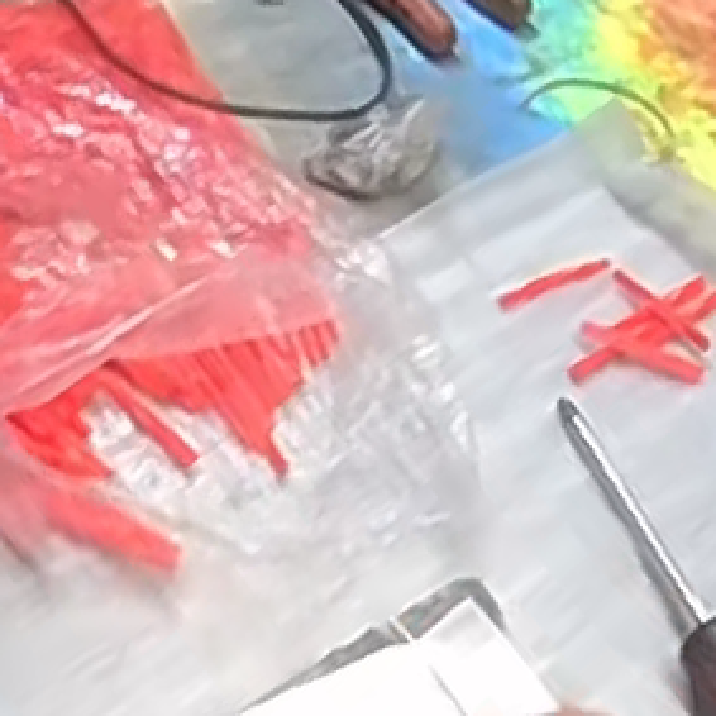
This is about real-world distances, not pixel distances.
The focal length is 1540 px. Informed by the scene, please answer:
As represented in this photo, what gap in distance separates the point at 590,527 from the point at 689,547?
31 millimetres

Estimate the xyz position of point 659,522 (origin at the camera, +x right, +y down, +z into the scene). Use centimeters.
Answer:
(9.4, 5.1, 48.1)

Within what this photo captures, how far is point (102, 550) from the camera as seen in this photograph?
464 millimetres

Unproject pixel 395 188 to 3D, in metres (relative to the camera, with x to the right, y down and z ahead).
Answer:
(0.014, -0.064, 0.577)

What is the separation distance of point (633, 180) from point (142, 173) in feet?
0.614

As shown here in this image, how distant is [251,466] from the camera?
19.28 inches

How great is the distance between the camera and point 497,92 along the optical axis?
62.4 cm

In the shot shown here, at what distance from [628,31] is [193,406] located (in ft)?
0.898

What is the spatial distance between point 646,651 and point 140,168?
22.8 centimetres

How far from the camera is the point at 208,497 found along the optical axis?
48.1 centimetres

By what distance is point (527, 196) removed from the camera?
1.906ft

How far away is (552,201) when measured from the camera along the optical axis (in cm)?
58.0

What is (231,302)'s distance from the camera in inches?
18.60

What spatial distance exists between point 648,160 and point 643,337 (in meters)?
0.090

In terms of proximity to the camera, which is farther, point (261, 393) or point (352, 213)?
point (352, 213)

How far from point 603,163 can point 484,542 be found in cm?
17.7

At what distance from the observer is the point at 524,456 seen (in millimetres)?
498

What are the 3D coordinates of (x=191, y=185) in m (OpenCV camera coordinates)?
(-0.056, -0.058, 0.518)

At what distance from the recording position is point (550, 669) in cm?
45.4
